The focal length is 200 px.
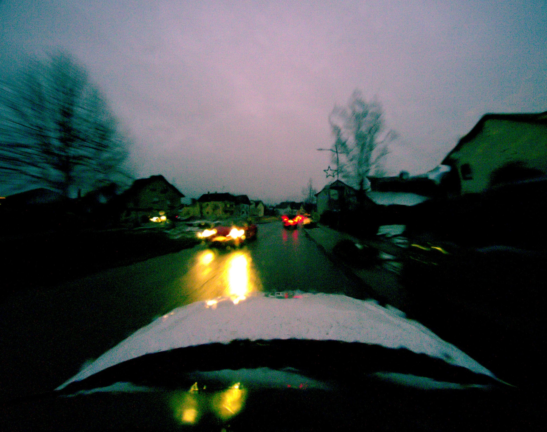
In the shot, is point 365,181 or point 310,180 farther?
point 310,180

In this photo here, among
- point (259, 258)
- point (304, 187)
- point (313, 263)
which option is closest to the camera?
point (313, 263)

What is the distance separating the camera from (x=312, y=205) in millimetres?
26373

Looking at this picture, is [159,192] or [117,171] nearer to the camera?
[117,171]

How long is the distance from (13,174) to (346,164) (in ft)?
43.4

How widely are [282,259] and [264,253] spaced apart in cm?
118

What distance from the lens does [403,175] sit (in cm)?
3918

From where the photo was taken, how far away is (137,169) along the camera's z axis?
10.9 meters

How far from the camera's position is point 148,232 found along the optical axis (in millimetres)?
15007

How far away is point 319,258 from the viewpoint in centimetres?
725

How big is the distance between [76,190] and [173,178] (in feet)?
22.4

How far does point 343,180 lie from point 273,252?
385cm

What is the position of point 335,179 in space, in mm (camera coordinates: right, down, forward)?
(2055, -1236, 7186)

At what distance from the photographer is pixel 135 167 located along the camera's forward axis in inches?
422

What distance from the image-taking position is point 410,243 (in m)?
3.19

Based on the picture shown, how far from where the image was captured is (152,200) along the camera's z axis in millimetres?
49370

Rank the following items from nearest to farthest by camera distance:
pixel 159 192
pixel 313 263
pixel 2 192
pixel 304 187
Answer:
1. pixel 313 263
2. pixel 2 192
3. pixel 304 187
4. pixel 159 192

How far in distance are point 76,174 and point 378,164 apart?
42.8 feet

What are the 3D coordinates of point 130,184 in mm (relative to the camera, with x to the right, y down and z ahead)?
(-7704, -1555, 10724)

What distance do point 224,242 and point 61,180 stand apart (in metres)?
8.55

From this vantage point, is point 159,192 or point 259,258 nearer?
point 259,258

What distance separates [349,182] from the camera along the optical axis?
7972 mm

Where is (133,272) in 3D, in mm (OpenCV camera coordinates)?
(-3989, 1589, 5665)
